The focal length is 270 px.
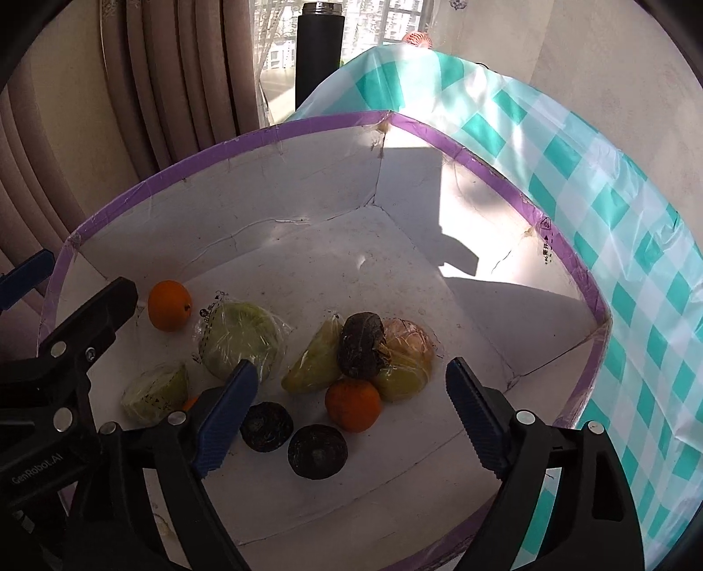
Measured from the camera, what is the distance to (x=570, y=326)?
13.9cm

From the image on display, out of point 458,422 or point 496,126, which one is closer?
point 458,422

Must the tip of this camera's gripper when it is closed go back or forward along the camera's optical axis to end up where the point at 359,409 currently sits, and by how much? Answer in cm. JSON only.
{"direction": "forward", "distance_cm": 2.9}

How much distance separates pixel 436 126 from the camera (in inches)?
9.92

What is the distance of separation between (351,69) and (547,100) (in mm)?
347

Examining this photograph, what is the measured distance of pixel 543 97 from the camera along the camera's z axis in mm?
271

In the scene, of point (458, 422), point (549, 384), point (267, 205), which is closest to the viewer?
point (549, 384)

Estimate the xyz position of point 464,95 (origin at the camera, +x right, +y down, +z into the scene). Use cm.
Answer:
(14.2, -25.0, 25.8)

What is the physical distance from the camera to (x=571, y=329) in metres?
0.137

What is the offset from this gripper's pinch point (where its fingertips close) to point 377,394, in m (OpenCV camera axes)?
(0.015, 0.032, 0.040)

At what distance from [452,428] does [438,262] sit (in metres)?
0.150

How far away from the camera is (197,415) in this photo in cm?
6.7

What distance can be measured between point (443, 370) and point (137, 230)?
0.277 metres

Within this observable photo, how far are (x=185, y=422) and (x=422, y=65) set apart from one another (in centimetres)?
32.7

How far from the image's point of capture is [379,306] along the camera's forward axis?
0.233 metres

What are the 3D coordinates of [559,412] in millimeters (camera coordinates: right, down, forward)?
(102, 60, 94)

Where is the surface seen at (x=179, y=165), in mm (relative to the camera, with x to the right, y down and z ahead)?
(-129, -93, 154)

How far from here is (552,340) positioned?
156mm

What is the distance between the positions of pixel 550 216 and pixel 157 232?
44.0cm

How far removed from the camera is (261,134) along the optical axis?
0.176 meters

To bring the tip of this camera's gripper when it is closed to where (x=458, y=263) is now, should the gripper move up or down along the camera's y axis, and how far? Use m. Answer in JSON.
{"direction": "up", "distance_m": 0.061}

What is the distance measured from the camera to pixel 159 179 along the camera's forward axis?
0.150 meters

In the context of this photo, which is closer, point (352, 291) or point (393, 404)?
point (393, 404)

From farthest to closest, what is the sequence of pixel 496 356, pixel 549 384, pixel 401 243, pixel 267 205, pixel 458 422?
pixel 401 243 → pixel 267 205 → pixel 496 356 → pixel 458 422 → pixel 549 384

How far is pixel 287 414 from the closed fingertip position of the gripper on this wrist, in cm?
7.4

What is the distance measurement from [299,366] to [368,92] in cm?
24.3

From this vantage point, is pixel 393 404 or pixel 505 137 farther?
pixel 505 137
